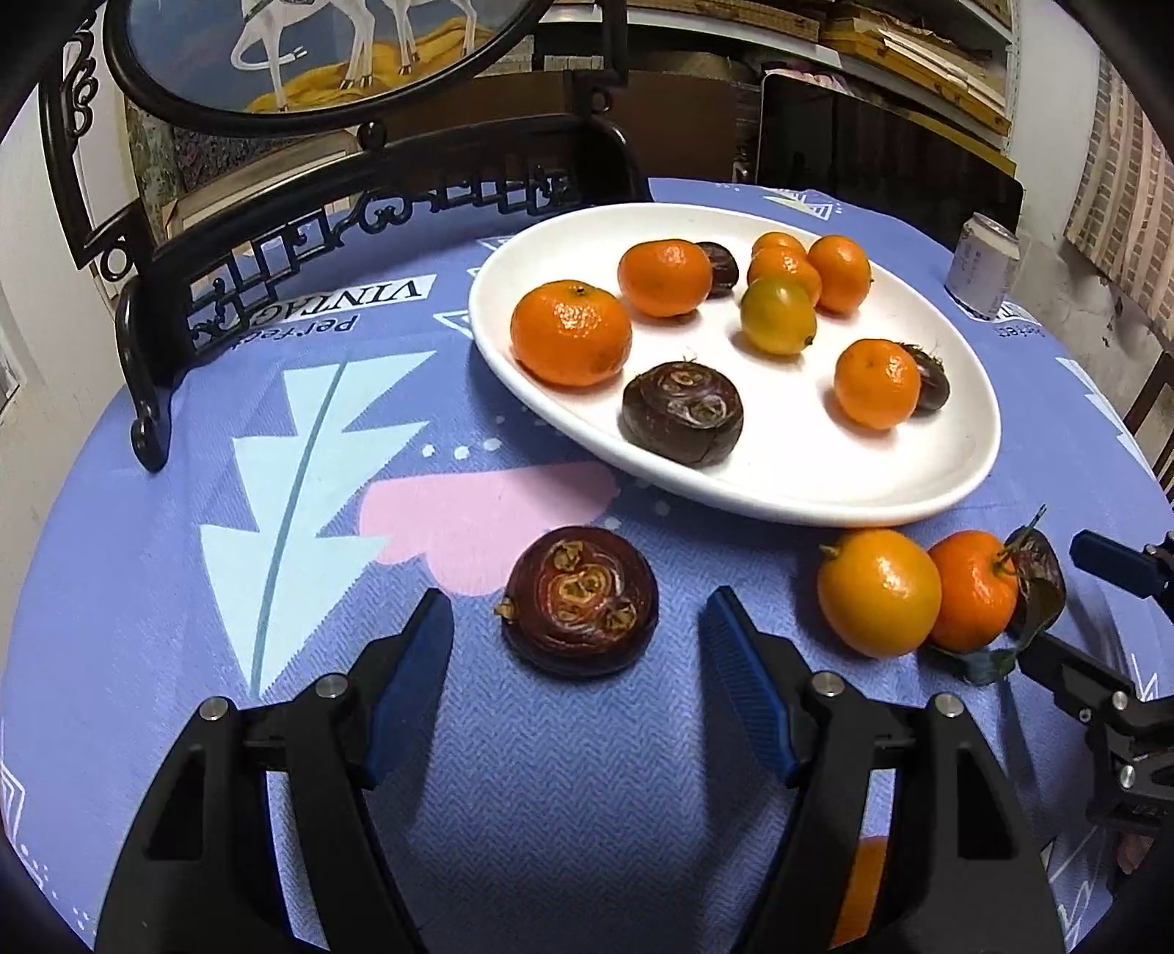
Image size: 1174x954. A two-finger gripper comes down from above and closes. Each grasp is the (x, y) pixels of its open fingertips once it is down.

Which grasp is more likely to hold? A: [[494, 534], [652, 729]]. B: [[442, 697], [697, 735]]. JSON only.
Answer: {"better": "A", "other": "misses"}

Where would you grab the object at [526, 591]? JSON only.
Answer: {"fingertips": [[497, 556], [665, 688]]}

